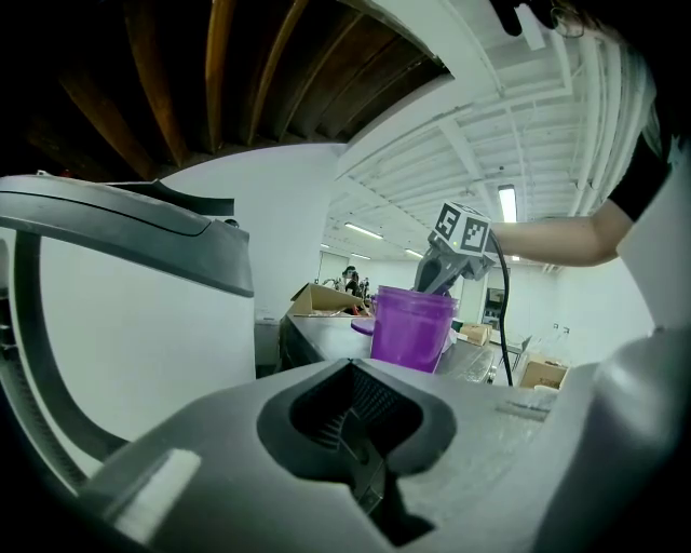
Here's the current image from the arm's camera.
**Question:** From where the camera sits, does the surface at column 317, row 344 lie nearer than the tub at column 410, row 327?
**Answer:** no

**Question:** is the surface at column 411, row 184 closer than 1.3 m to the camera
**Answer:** no

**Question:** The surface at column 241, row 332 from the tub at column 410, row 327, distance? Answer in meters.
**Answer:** 0.259 m

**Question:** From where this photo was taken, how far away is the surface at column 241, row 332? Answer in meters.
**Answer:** 0.203 m

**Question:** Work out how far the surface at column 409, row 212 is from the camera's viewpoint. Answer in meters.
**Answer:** 3.033 m

